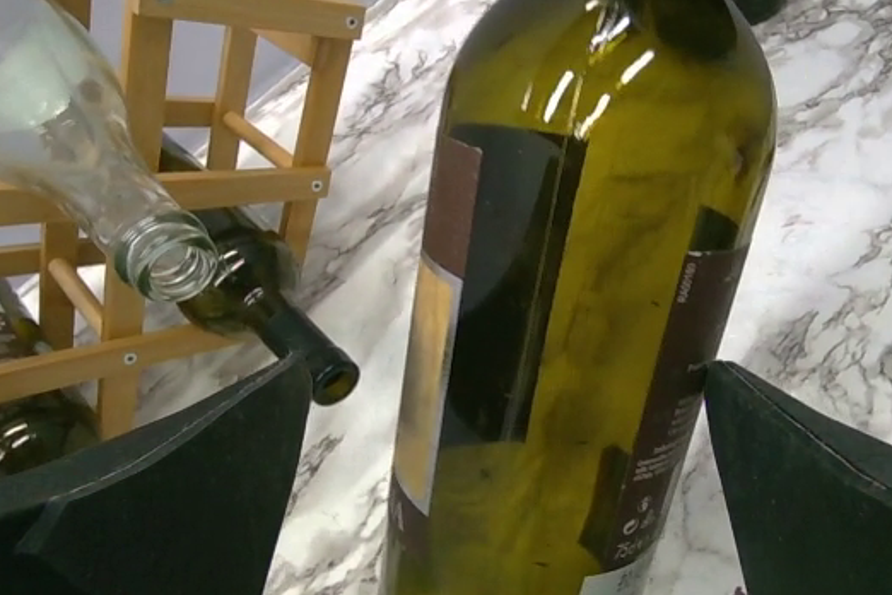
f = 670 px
Which wording, closer to or farther from, turns 'the green wine bottle at (31,430) is ___ the lens than the brown label at (704,291)' into an incorrect statement? Answer: Closer to
Of the two upright gridlines in a rule-of-thirds overlay, which one, right or left, is closer to the brown label at (704,291)? Answer: Right
Always grabbing the leftmost remaining item in view, which of the green wine bottle at (31,430) or the brown label at (704,291) gets picked second? Answer: The brown label
If a cord tied at the lens exactly reached the brown label at (704,291), would it be too short for the green wine bottle at (31,430)? Answer: Yes
If your eyes travel down the frame, which of the green wine bottle at (31,430) or the brown label at (704,291) is the final one they meet? Answer: The green wine bottle
